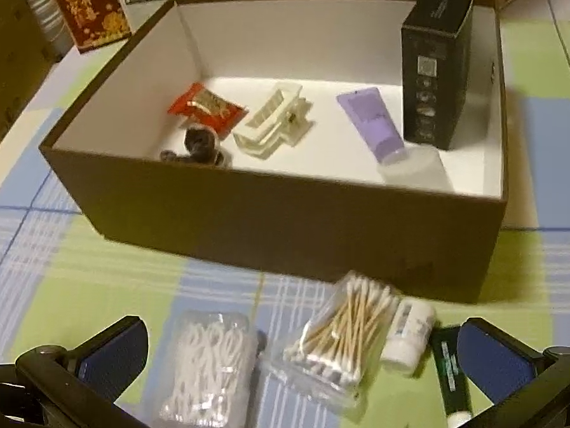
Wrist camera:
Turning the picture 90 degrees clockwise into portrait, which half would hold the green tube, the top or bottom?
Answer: bottom
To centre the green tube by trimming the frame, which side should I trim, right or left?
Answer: left
